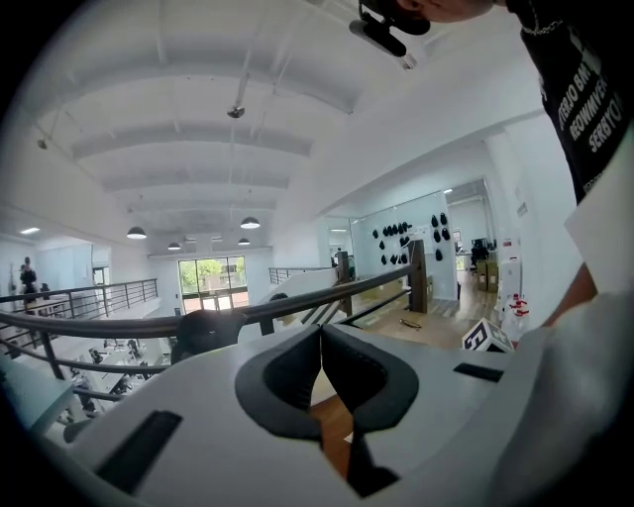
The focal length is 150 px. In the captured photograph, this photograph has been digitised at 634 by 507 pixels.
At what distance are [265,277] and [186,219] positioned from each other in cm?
370.8

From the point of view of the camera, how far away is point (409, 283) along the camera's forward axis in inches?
52.50

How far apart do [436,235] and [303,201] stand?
3119mm

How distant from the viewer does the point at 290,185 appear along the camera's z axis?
410.1 centimetres

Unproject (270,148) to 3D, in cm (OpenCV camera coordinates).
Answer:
(-95.7, -213.7, 262.8)

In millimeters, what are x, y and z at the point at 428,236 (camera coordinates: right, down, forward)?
(2406, -346, 2809)

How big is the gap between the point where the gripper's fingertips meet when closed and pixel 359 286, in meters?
0.86

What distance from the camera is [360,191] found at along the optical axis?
2211 mm

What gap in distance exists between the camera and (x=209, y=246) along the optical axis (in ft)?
15.82

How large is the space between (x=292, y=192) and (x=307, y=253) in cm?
178.2

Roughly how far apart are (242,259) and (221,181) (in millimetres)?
2975

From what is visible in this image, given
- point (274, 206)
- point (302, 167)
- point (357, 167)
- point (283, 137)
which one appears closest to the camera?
point (357, 167)

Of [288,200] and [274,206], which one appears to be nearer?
[288,200]

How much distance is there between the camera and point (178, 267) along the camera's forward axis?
449.3 centimetres

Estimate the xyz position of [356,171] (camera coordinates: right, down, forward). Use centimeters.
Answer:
(58.4, -122.4, 207.6)

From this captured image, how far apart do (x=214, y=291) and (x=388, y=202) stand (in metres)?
6.37

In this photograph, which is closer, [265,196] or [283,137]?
[283,137]

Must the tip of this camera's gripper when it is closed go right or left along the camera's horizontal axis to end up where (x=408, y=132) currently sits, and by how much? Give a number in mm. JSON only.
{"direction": "right", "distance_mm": 1031}

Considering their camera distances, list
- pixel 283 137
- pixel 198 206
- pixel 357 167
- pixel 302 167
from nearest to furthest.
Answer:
pixel 357 167
pixel 283 137
pixel 302 167
pixel 198 206

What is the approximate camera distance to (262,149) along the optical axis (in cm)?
274.3

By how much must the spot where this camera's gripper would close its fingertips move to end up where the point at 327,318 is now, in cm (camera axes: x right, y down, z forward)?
(15.2, 104.6, 223.7)

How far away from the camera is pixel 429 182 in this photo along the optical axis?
2.30 metres

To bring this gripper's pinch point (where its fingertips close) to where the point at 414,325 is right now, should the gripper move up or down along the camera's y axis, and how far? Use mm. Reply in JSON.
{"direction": "down", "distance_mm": 374}

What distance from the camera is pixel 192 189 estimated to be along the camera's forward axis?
130.67 inches

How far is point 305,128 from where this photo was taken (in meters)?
2.38

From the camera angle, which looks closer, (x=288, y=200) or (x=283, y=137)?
(x=283, y=137)

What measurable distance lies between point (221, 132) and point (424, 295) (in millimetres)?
4083
